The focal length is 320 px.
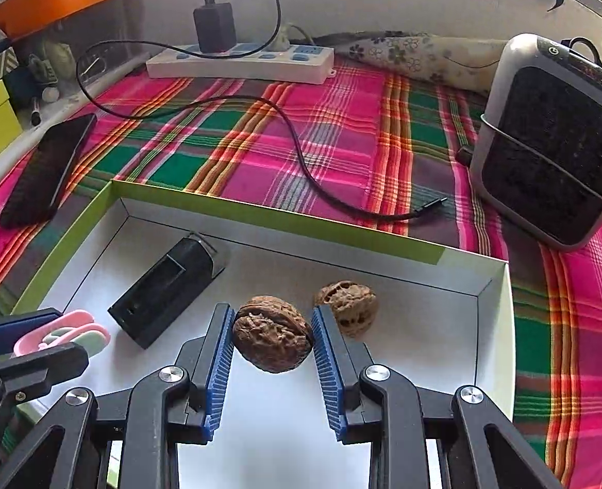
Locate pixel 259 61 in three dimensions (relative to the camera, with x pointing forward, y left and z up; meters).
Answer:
(0.323, 0.044, 0.213)

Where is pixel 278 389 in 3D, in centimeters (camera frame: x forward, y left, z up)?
(13.6, 0.9, -6.7)

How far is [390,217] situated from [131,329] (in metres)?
0.165

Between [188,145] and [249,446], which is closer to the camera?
[249,446]

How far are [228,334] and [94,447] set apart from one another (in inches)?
2.35

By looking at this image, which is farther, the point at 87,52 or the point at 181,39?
the point at 181,39

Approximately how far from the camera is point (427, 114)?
11.66 inches

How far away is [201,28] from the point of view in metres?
0.320

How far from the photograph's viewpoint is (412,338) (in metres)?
0.151

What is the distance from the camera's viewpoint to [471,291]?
16.1 cm

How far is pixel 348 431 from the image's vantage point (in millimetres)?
68

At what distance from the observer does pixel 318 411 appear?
0.427 feet

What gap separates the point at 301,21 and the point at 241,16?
0.097 meters

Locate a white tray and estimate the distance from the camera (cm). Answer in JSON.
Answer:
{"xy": [496, 326], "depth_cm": 13.0}

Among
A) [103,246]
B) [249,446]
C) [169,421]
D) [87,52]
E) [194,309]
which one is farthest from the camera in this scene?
[87,52]

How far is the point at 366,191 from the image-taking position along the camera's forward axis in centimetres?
21.8

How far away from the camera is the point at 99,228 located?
6.89 inches

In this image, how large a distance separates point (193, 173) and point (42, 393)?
0.608ft
